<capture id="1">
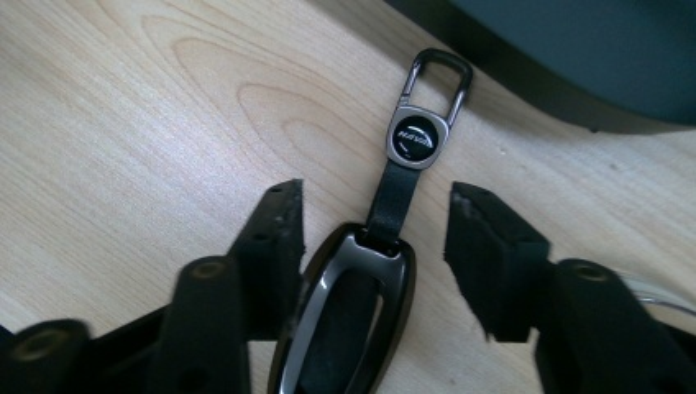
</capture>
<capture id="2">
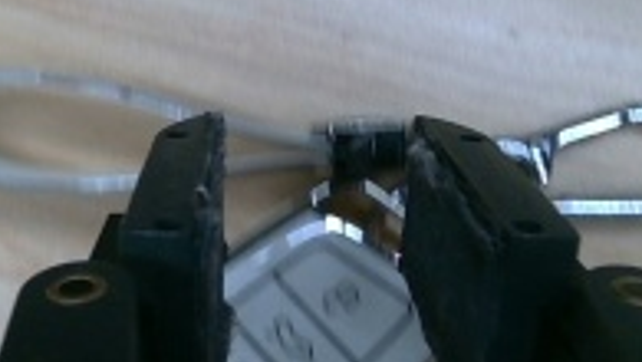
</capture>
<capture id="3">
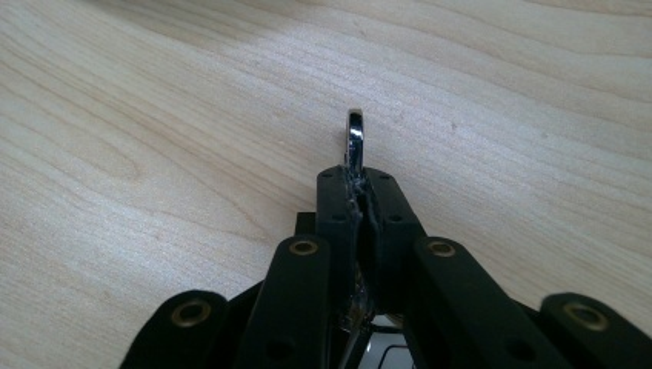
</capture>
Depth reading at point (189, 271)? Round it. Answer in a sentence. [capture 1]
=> Point (189, 271) sits 7 cm from the camera.
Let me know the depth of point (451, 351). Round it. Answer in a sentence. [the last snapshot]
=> As far as I can tell, point (451, 351) is 6 cm from the camera.
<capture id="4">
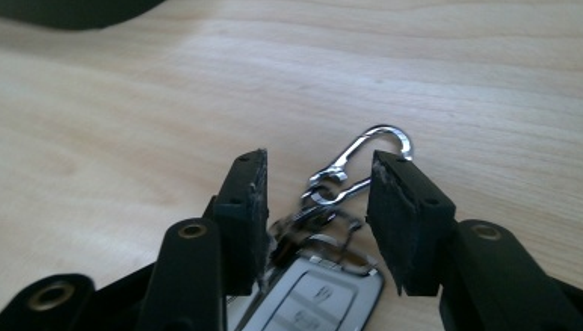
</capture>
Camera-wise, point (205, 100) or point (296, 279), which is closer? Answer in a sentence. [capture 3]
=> Looking at point (205, 100) and point (296, 279), what sits nearer the lens is point (296, 279).
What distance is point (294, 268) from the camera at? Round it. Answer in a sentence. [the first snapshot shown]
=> The distance between the lens and point (294, 268) is 9 cm.
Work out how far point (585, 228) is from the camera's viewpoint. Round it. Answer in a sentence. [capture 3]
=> Point (585, 228) has a depth from the camera of 12 cm.
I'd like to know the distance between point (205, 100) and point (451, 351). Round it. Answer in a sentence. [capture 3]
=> Point (205, 100) and point (451, 351) are 10 cm apart.
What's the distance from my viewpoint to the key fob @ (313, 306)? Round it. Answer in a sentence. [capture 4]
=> The key fob @ (313, 306) lies at roughly 12 cm from the camera.
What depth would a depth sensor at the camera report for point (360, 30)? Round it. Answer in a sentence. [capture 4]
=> As far as I can tell, point (360, 30) is 15 cm from the camera.
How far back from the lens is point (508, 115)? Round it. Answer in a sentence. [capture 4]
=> Along the camera's viewing axis, point (508, 115) is 14 cm out.
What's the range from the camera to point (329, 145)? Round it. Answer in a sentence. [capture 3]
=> The distance between the lens and point (329, 145) is 12 cm.
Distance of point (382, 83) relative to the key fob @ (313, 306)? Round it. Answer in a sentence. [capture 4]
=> Measured point to point, the key fob @ (313, 306) and point (382, 83) are 10 cm apart.
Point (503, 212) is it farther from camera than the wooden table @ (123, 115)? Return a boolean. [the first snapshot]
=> False
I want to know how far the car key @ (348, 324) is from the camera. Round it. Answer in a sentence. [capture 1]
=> Relative to the camera, the car key @ (348, 324) sits at a depth of 12 cm.
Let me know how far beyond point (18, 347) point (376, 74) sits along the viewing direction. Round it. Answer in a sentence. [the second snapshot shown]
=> Point (376, 74) is more remote from the camera than point (18, 347) by 8 cm.
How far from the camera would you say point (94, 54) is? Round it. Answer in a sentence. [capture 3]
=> The distance between the lens and point (94, 54) is 12 cm.
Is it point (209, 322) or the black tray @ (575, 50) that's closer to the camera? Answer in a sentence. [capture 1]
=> Between point (209, 322) and the black tray @ (575, 50), the one that comes first in depth is point (209, 322).
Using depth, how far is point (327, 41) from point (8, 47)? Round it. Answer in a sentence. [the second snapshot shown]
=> As the crow flies, point (327, 41) to point (8, 47) is 7 cm.
